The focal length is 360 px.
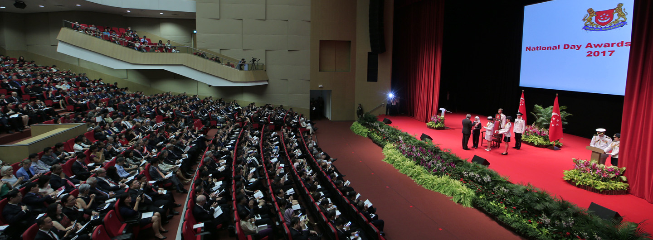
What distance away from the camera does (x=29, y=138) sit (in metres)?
9.06

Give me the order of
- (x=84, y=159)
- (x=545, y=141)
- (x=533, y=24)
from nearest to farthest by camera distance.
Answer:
(x=84, y=159)
(x=545, y=141)
(x=533, y=24)

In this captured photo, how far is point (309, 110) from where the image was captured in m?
22.7

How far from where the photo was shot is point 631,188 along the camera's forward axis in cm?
767

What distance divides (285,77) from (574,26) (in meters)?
14.9

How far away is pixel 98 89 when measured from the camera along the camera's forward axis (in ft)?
53.7

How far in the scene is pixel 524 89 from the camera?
15.3m

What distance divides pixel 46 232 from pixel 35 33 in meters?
21.3

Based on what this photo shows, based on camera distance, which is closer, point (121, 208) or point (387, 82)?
point (121, 208)

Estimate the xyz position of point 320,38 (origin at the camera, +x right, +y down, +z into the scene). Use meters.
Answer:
(-0.34, -4.94, 21.66)

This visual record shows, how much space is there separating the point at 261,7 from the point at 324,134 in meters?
8.90

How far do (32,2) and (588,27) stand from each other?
77.6 ft

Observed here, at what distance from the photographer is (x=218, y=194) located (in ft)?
22.9

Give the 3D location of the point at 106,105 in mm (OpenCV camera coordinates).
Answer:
(-8315, -558, 13586)

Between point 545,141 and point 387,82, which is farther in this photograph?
point 387,82

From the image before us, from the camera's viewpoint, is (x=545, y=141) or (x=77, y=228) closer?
(x=77, y=228)

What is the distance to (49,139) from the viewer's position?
329 inches

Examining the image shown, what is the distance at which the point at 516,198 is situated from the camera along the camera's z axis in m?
7.04

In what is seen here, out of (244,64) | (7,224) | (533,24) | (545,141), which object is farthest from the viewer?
(244,64)

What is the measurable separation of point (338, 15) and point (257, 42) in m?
5.11

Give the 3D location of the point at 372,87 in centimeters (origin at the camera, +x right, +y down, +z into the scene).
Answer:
(278, -194, 2147)

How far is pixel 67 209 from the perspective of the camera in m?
5.35

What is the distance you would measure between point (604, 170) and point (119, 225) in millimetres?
9568
